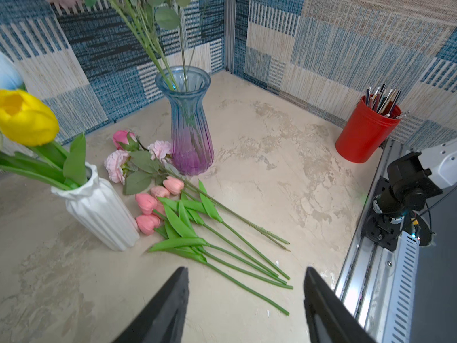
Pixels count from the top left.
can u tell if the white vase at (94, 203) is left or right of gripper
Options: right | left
left
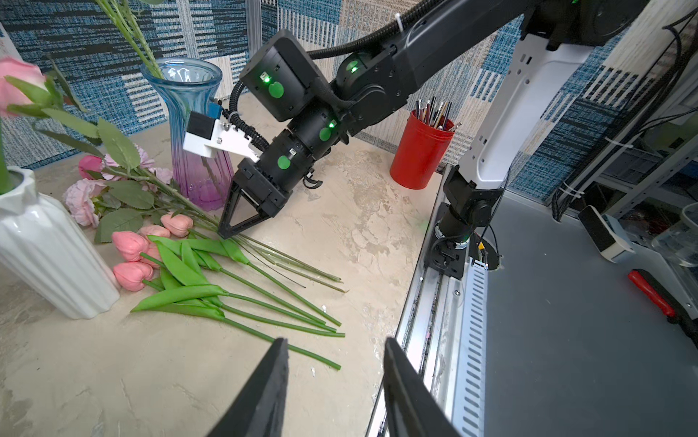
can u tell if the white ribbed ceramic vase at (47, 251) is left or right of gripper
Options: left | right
left
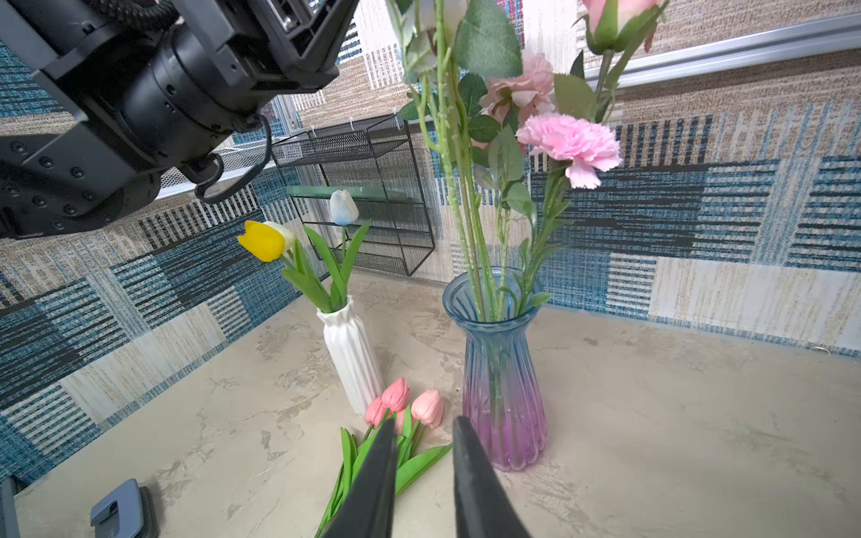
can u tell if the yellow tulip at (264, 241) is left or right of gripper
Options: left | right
left
